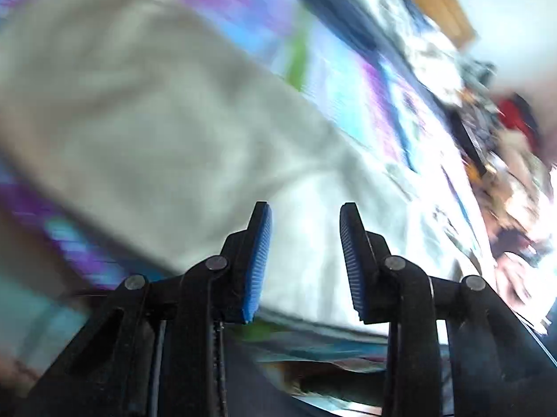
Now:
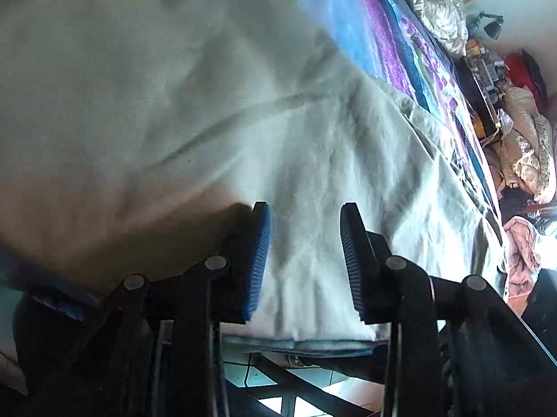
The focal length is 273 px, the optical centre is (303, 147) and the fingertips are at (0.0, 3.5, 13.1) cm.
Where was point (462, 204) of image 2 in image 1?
[441, 245]
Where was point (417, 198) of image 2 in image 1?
[405, 242]
